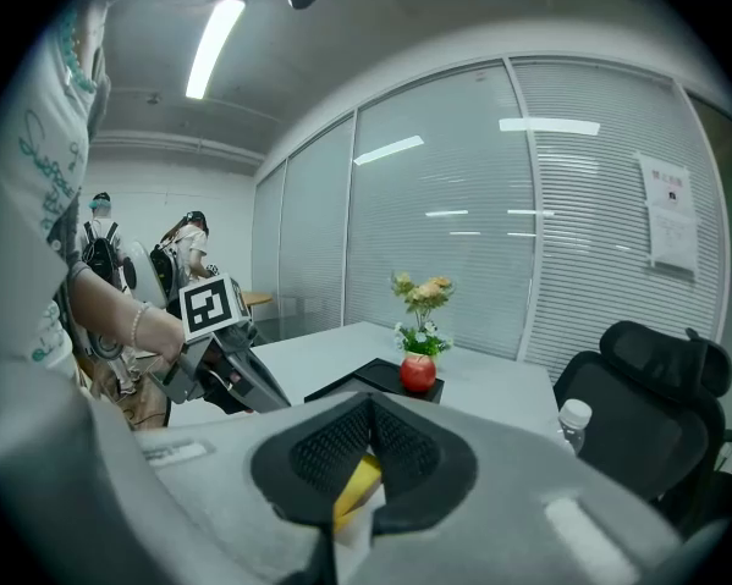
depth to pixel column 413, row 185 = 93.8 cm
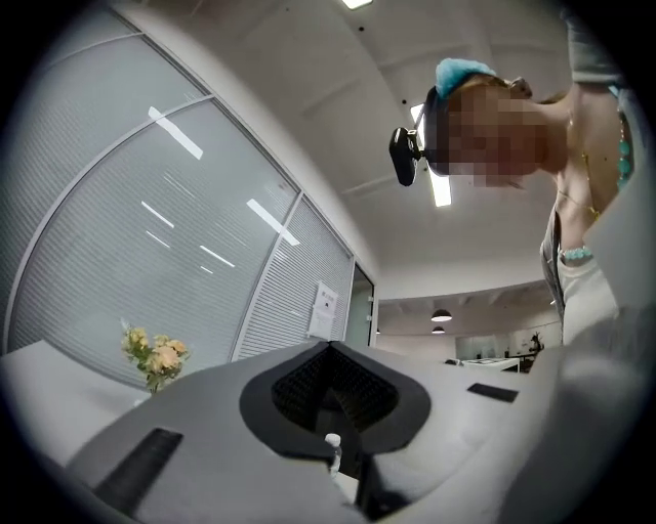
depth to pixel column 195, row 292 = 59.7 cm
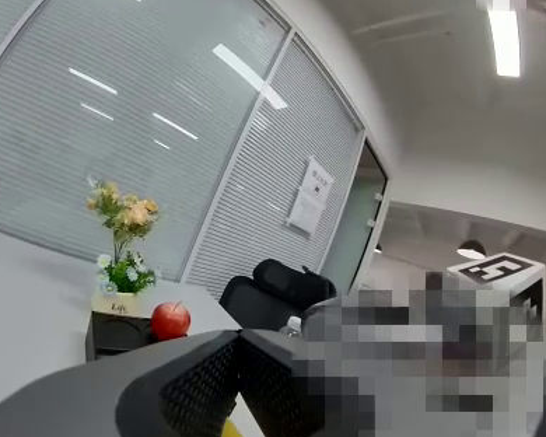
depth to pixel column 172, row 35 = 70.7 cm
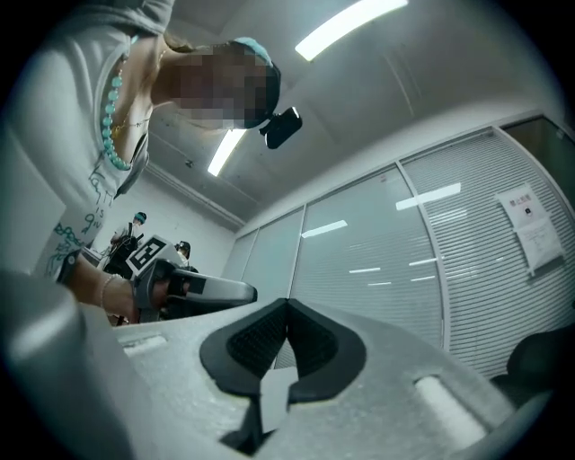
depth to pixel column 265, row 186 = 307.9 cm
